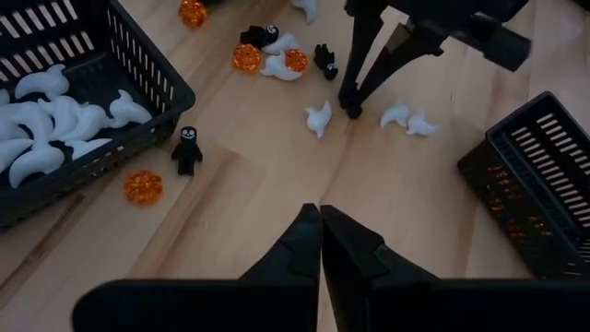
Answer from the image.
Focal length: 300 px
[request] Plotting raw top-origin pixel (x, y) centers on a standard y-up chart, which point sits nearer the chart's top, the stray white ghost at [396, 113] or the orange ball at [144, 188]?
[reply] The orange ball.
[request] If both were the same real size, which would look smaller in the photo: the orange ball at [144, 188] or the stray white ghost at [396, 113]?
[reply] The stray white ghost.
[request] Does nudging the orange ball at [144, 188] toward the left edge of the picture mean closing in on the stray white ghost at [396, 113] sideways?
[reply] No.
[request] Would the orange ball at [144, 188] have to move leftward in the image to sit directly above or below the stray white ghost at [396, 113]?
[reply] No.
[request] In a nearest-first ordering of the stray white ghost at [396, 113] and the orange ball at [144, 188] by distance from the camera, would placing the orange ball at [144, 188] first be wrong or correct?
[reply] Correct.
